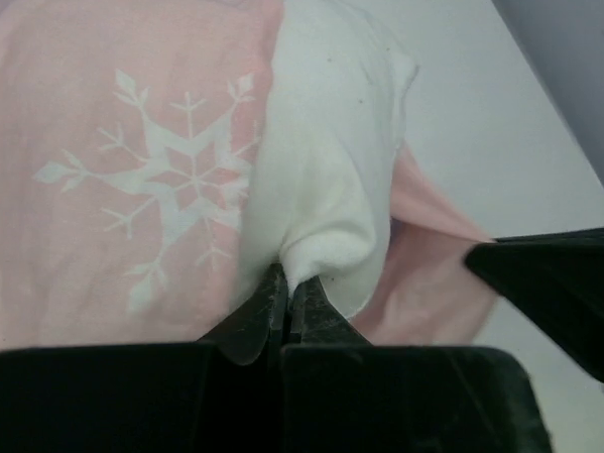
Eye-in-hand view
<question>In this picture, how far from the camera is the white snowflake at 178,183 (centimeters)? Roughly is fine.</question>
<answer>17 centimeters</answer>
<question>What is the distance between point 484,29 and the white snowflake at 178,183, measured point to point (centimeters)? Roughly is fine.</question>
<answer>59 centimeters</answer>
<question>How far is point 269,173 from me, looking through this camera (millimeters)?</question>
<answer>156 millimeters</answer>
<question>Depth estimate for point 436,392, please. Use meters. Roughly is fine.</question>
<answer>0.03 meters</answer>
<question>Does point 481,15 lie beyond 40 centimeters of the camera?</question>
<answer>yep</answer>
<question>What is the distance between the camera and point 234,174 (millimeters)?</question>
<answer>159 millimeters</answer>
